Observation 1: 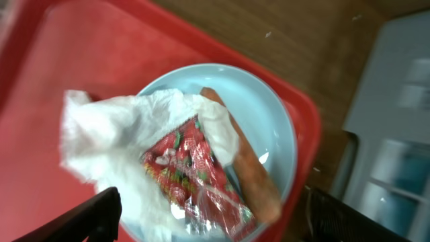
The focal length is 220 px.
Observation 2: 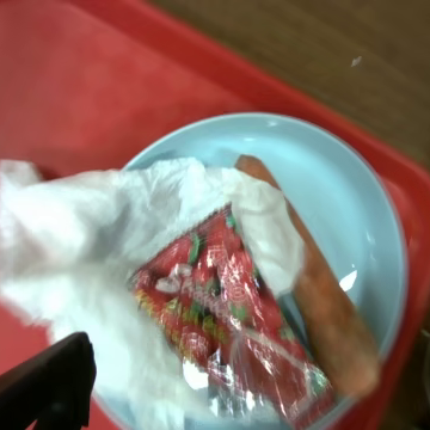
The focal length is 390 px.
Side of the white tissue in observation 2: left.
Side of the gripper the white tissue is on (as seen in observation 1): left
